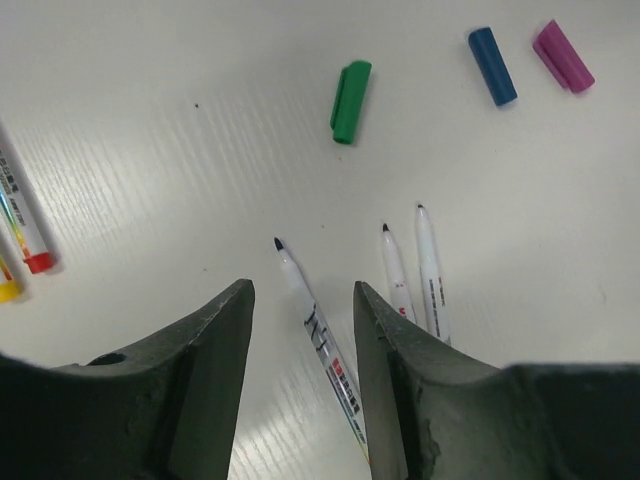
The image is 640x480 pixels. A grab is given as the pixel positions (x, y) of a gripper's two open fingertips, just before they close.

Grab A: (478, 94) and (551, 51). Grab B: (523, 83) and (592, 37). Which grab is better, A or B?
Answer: B

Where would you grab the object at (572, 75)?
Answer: [[538, 78], [580, 45]]

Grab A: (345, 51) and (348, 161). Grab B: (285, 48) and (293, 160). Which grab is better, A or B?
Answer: A

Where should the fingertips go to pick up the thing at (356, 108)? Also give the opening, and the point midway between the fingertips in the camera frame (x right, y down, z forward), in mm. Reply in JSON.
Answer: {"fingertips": [[334, 168], [366, 42]], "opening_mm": 69, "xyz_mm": [17, -72, 203]}

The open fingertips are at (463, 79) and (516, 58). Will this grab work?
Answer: Yes

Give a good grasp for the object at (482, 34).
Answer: [[465, 80], [515, 57]]

